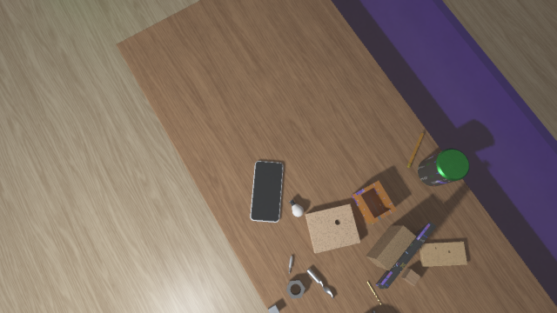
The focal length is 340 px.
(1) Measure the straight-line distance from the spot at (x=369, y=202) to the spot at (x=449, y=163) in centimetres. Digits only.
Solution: 20.1
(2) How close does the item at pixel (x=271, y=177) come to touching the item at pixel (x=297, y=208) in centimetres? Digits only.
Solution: 2.0
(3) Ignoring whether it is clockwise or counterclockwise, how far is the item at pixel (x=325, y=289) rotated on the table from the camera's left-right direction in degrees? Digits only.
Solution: 47
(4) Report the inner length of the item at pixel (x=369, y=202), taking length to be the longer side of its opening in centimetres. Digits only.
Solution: 6.2
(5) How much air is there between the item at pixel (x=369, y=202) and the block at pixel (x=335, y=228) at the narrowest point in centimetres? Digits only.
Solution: 1.8
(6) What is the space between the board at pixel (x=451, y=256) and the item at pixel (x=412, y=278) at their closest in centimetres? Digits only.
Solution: 2.5
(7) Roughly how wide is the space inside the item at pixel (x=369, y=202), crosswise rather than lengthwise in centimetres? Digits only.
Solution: 4.7
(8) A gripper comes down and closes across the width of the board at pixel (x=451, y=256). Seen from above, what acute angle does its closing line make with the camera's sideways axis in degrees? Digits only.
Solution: 86
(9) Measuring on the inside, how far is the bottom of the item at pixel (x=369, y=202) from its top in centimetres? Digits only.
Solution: 3.9
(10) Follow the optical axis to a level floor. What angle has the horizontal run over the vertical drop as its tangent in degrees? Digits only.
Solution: 12
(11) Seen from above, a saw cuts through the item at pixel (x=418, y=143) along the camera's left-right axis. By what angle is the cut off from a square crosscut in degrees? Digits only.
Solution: 25
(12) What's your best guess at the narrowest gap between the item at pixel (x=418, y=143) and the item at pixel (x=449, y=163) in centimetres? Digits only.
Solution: 1.8
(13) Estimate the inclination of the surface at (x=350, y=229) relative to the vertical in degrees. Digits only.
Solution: 90
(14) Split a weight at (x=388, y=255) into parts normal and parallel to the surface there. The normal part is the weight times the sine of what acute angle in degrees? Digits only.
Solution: 90
